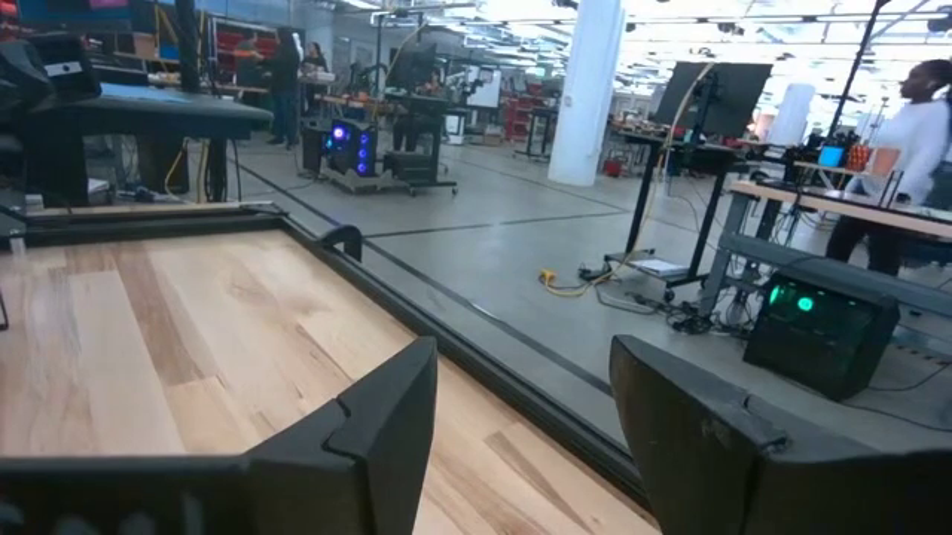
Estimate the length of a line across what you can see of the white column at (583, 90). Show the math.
Real size ≈ 49.8 cm
Endpoints: (565, 87), (610, 95)
Size in pixels = √((610 − 565)² + (95 − 87)²) = 46 px
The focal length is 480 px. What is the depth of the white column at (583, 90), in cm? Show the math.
Depth = focal length × real size / size in pixels = 480 × 49.8 / 46 = 519.7 cm
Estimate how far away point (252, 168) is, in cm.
516.2
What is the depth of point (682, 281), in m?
3.385
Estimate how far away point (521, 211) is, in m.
5.171
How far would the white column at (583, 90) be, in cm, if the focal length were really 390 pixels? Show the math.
Depth = focal length × real size / size in pixels = 390 × 49.8 / 46 = 422.2 cm
